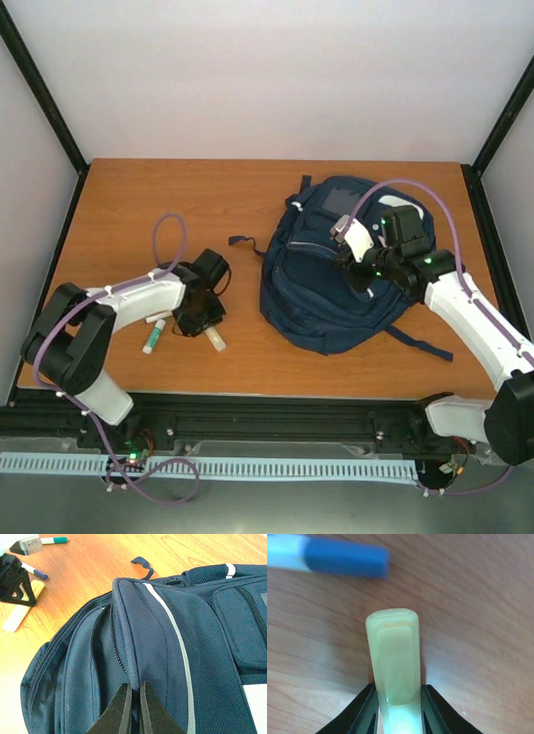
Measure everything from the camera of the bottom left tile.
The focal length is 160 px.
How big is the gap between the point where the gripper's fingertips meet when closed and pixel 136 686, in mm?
7

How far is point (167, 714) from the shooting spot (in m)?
0.060

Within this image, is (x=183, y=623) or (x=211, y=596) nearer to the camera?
(x=183, y=623)

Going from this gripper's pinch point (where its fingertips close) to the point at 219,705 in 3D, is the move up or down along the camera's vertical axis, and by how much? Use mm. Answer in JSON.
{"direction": "down", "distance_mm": 37}

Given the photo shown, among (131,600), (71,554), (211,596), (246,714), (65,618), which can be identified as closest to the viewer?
(131,600)

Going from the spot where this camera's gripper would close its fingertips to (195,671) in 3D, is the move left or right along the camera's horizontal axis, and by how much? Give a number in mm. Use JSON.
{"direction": "right", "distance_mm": 64}

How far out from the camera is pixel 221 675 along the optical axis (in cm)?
17.3

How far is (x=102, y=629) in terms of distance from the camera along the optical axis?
0.655 feet

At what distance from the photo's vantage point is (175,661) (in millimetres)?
143

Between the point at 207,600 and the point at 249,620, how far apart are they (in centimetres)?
5.9

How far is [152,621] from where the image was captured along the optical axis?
13.9 centimetres

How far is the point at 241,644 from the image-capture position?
0.199 m

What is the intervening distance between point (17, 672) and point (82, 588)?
199 millimetres

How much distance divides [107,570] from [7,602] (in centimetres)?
20.0

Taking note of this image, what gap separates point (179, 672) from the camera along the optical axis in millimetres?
143

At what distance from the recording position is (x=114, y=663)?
181 millimetres

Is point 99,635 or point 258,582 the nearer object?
point 99,635

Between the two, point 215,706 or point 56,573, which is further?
point 56,573

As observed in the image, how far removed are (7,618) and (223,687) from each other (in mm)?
390

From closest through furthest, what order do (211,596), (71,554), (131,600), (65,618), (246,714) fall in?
(131,600), (246,714), (211,596), (65,618), (71,554)

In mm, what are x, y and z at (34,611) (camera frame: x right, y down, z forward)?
(-201, -45, 328)

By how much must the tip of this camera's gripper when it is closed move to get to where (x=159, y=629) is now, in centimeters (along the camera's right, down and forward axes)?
(2.1, -3.8, 4.6)

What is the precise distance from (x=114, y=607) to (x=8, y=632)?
0.967ft

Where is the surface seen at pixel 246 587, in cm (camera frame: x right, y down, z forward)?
(16.0, -6.6, 23.1)

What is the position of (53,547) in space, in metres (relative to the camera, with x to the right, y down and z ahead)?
(-0.198, -0.213, 0.399)

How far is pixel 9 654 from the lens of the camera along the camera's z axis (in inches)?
11.56

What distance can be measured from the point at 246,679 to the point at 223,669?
3.0 cm
